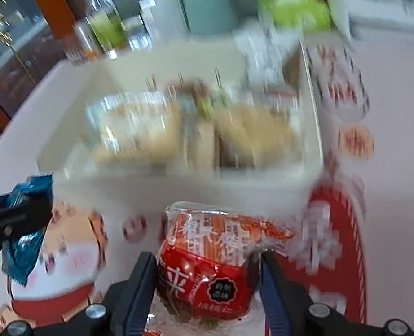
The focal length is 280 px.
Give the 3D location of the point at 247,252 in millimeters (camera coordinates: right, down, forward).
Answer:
(15, 32, 101)

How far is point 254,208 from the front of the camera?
0.248 meters

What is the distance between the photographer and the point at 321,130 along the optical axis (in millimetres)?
328

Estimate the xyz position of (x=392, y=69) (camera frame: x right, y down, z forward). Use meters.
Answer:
(0.323, -0.179, 0.379)

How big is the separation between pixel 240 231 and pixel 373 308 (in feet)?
0.616

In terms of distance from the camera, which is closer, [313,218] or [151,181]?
[151,181]

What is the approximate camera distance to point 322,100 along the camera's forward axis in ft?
1.188

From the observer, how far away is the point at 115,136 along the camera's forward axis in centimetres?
29.8

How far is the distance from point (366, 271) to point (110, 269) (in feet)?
0.862

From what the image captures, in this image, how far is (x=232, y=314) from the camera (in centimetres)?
9.6

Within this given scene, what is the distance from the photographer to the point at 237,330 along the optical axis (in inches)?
8.26

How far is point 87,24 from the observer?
56.9 centimetres

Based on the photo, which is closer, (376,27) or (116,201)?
(116,201)

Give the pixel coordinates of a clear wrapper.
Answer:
(205, 268)

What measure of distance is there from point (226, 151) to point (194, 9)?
0.381 m

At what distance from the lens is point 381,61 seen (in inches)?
15.59

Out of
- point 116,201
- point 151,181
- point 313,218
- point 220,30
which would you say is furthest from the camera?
point 220,30

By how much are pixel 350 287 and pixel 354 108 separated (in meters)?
0.245
